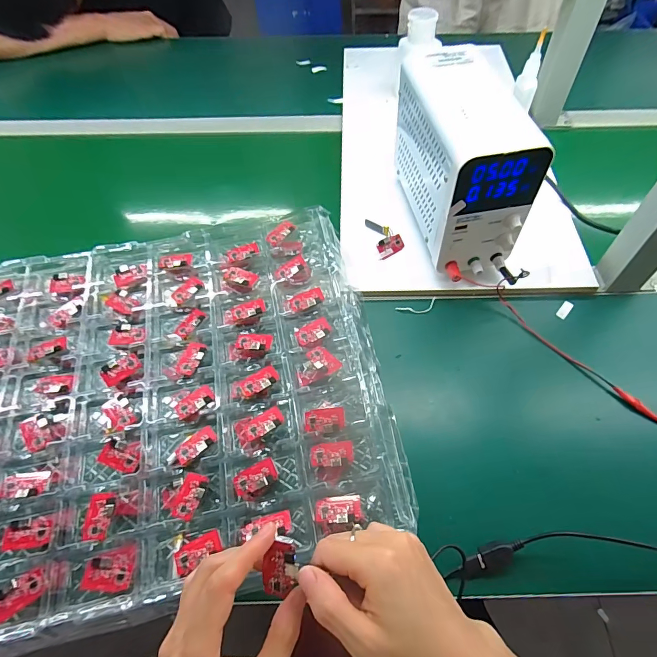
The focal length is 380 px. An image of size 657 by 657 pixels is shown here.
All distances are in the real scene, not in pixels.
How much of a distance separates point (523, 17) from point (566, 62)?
438 millimetres

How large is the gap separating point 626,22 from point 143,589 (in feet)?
9.43

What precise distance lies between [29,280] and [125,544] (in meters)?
0.31

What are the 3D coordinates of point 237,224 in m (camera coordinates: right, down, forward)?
(-0.104, -0.119, 0.480)

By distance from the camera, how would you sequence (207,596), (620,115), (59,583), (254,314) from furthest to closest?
(620,115)
(254,314)
(59,583)
(207,596)

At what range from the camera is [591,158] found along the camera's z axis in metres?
0.63

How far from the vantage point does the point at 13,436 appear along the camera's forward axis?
1.219 ft

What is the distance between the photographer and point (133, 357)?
40.1 centimetres

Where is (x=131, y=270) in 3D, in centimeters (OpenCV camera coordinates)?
(-22.3, -6.2, 46.9)

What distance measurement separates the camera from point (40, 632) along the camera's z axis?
0.871 ft

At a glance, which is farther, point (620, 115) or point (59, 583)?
point (620, 115)

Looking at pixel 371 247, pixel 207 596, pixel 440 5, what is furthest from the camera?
pixel 440 5

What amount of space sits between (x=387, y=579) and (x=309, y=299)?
0.910ft

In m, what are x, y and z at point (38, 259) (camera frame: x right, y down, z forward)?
(-0.319, -0.072, 0.464)

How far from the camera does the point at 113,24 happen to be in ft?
2.74

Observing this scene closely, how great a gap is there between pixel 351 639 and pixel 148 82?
1.07 meters

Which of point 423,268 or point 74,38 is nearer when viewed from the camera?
point 423,268

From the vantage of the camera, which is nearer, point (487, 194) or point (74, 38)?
point (487, 194)

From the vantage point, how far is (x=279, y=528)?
29.5 cm

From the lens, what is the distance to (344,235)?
1.632 feet

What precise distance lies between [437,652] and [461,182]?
0.34 meters

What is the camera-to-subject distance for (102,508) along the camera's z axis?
319 millimetres

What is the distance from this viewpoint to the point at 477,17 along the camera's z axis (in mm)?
953
